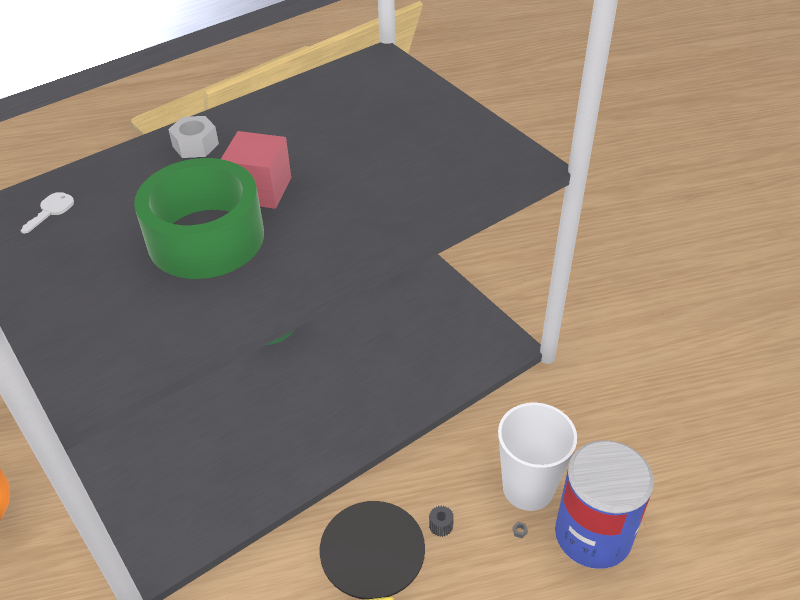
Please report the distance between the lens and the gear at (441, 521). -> 82.7 centimetres
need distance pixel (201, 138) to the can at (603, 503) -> 48.9 centimetres
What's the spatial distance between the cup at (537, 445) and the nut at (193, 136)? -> 44.9 centimetres
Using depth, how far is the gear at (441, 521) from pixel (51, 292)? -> 40.9 centimetres
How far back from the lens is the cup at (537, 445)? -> 86.2 centimetres
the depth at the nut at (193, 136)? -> 81.0 centimetres
